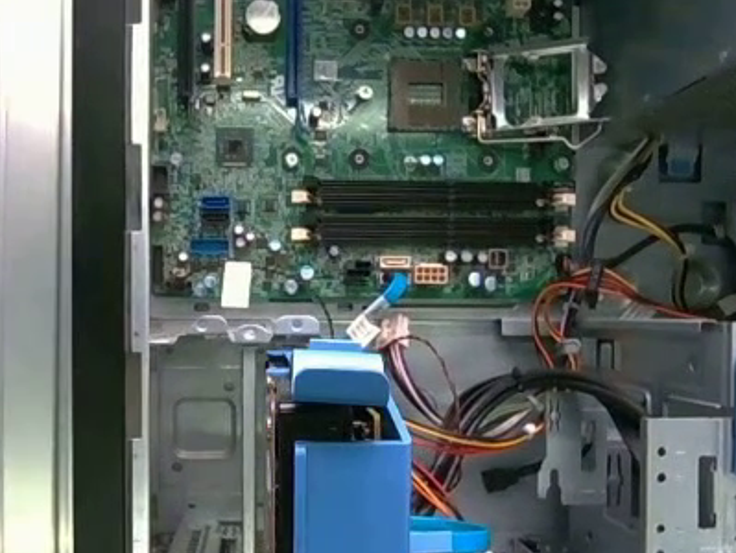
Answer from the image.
**how far is the surface at (82, 21) from the disk seen at (351, 472) in real life
In meters, please. Number only.**
0.209

**Could you figure out which of the surface at (615, 190) and the disk seen at (351, 472) is farther away?**
surface at (615, 190)

**Camera-to-surface at (89, 397) range, in meters? Number only.**
0.248

**Estimate the distance that separates the surface at (615, 190) and the surface at (163, 118). In meters, please. Number only.**
0.258

**which of the surface at (541, 378) and the surface at (340, 415) does the camera see from farther away**
surface at (541, 378)

**For my depth test, please say which of the surface at (163, 118) and the surface at (82, 21) is the farther object.**
surface at (163, 118)

